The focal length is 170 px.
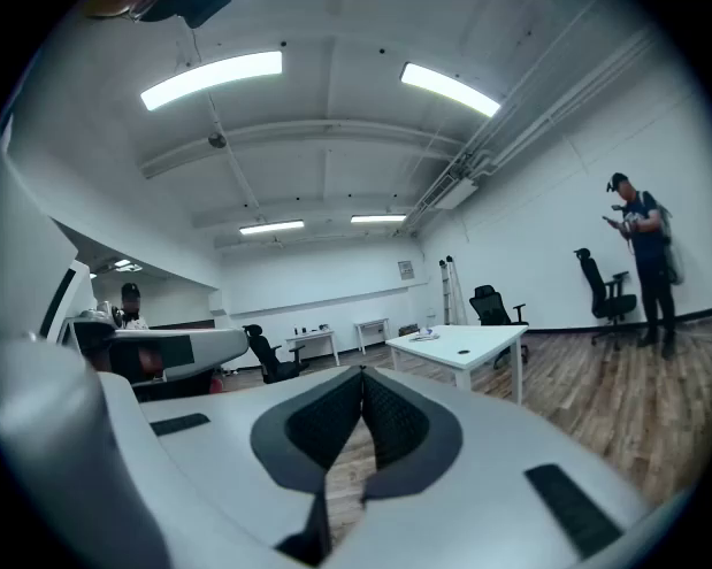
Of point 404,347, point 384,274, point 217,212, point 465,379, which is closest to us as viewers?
point 465,379

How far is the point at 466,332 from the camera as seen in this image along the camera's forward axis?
3.509 ft

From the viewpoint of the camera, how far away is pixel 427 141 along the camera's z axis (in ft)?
7.356

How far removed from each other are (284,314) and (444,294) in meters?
3.990

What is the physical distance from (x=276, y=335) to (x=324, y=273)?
1.961 metres

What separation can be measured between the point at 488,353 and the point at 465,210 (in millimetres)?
3638

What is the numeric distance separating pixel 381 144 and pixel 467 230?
249.9cm

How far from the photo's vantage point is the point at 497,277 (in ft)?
8.921

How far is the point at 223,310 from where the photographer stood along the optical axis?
367.1 cm

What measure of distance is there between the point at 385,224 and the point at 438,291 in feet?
7.606

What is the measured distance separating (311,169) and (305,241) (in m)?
2.132

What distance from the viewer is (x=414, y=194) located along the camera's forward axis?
11.900 ft

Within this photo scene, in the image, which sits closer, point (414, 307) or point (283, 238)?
point (283, 238)

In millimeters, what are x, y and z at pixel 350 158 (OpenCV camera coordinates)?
(-108, -2054, 2466)

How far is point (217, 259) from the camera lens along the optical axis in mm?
3740

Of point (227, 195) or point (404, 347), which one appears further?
point (227, 195)

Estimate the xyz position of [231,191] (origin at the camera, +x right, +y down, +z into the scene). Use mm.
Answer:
(-2187, -1625, 2487)

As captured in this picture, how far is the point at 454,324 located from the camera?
11.859 feet

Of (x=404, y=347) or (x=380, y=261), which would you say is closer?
(x=404, y=347)

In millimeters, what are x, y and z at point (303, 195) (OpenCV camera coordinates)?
(-1041, -1726, 3126)

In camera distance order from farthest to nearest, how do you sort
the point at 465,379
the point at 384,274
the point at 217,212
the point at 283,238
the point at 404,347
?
1. the point at 384,274
2. the point at 283,238
3. the point at 217,212
4. the point at 404,347
5. the point at 465,379

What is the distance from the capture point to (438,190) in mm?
2810

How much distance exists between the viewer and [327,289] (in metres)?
4.347
